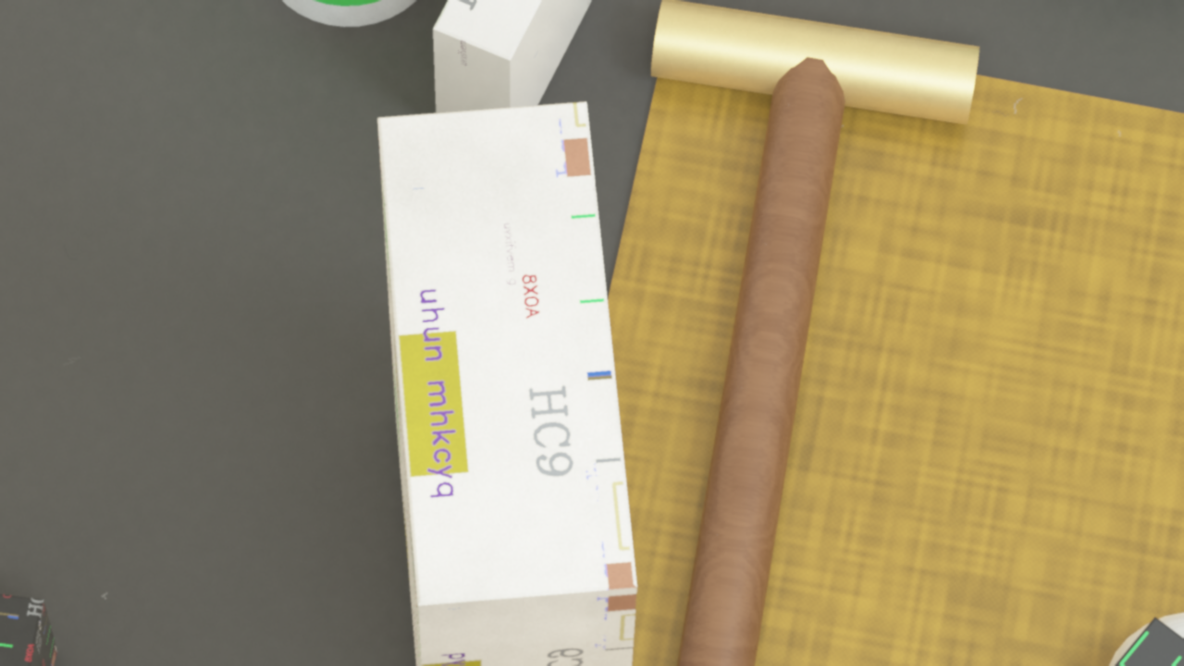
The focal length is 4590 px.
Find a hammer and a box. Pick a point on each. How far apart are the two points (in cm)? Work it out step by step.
Hammer: at (781, 265), depth ≈ 153.3 cm
Box: at (506, 390), depth ≈ 130.1 cm
Difference in the image plane ≈ 9.6 cm
Depth difference = 153.3 − 130.1 = 23.2 cm
Distance = √(difference in the image plane² + depth difference²) = √(9.6² + 23.2²) = 25.1 cm
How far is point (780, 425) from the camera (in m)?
1.512
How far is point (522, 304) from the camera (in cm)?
131.2
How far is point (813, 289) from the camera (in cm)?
154.0
